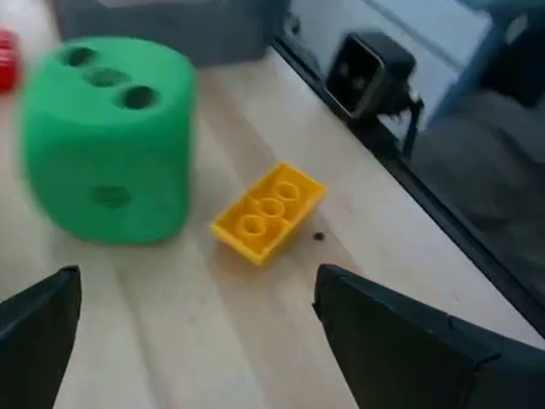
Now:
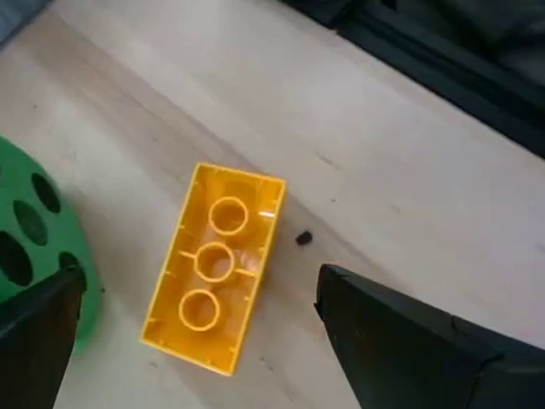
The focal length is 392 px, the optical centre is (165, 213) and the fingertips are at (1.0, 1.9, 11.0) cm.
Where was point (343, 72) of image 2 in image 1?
[370, 172]
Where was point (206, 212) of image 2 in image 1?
[274, 184]
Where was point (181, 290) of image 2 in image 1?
[244, 213]
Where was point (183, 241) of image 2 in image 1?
[255, 192]
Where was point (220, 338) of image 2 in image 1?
[260, 241]
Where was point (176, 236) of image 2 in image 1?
[252, 189]
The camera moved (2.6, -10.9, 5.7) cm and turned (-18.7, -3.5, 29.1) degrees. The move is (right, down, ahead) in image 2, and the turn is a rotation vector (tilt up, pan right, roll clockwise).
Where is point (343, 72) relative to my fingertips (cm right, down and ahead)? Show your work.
In image 1: (370, 172)
Lens distortion: small
Without the rotation = (370, 172) rotated by (18.7, 3.5, -29.1) degrees = (343, -90)
Parallax in y = -90 - 72 = -162 px
Pixels from centre = -90 - 213 = -303 px
Depth = (focal length × move down - pixels from centre × move ahead) / parallax = (392 × (-10.9) - (-303) × 5.7) / (-162) = (-4272.8 - (-1727.1)) / (-162) = -2545.7 / (-162) = 15.7 cm
Right of the camera = (x - centre x) × depth / focal length = (343 - 165) × 15.7 / 392 = 7.1 cm
Down from the camera = (y - centre y) × depth / focal length = (72 - 213) × 15.7 / 392 = -5.6 cm
From the fingertips = (right, down, depth) - fingertips = (7.1, -5.6, 15.7) - (1.0, 1.9, 11.0) = (6.1, -7.5, 4.7) cm
Between the fingers? no
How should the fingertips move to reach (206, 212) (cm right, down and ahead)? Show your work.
In image 1: (274, 184)
Lens distortion: small
Without the rotation = (274, 184) rotated by (18.7, 3.5, -29.1) degrees = (246, -14)
Parallax in y = -14 - 212 = -226 px
Pixels from centre = -14 - 213 = -227 px
Depth = (focal length × move down - pixels from centre × move ahead) / parallax = (392 × (-10.9) - (-227) × 5.7) / (-226) = (-4272.8 - (-1293.9)) / (-226) = -2978.9 / (-226) = 13.2 cm
Right of the camera = (x - centre x) × depth / focal length = (206 - 165) × 13.2 / 392 = 1.4 cm
Down from the camera = (y - centre y) × depth / focal length = (212 - 213) × 13.2 / 392 = 0.0 cm
From the fingertips = (right, down, depth) - fingertips = (1.4, 0.0, 13.2) - (1.0, 1.9, 11.0) = (0.4, -1.9, 2.2) cm
Between the fingers? no
